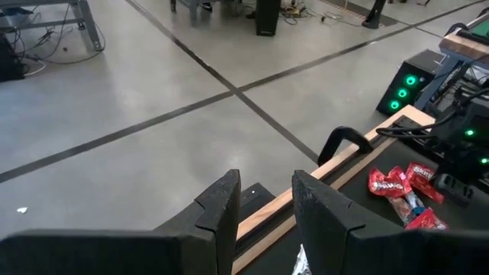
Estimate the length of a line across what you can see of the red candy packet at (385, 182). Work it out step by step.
Real span: about 8.3 cm
Endpoints: (368, 184), (407, 181)
Span in pixels = sqrt((407 - 368)^2 + (184 - 181)^2) = 39 px
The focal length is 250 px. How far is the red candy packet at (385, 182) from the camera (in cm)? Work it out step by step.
Distance = focal length * real span / span in pixels = 250 * 8.3 / 39 = 53.2 cm
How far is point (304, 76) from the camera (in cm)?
258.5
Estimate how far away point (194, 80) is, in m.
2.338
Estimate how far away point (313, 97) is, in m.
2.333
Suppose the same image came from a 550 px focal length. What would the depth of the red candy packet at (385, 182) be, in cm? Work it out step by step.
Distance = focal length * real span / span in pixels = 550 * 8.3 / 39 = 117.1 cm
